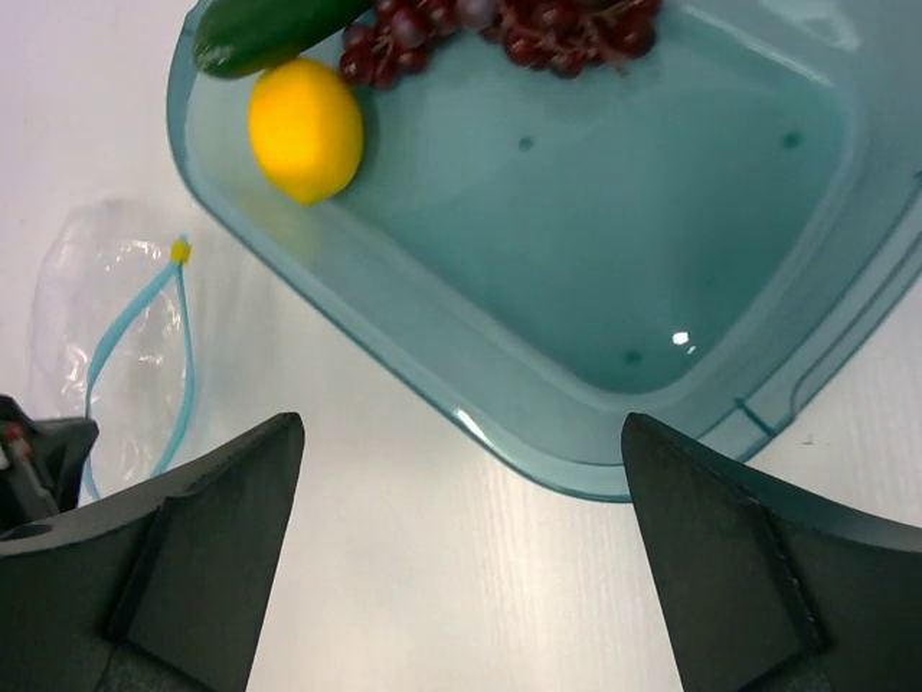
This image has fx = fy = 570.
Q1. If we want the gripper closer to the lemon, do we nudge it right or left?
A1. Left.

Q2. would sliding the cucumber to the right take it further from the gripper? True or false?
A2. False.

